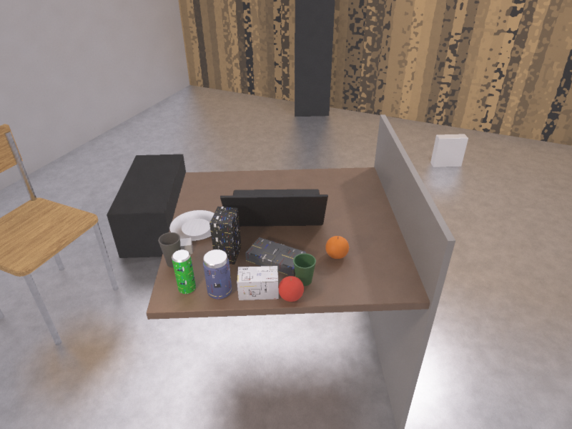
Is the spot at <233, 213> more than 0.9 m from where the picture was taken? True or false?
true
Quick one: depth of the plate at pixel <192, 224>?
approx. 1.61 m
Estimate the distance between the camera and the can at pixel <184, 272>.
approx. 1.28 m
